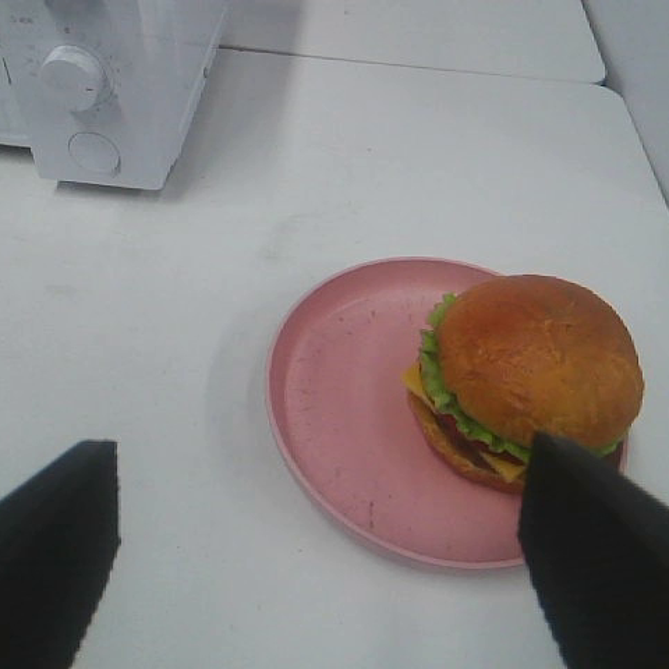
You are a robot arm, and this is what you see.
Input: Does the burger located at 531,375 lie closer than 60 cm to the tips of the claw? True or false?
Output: true
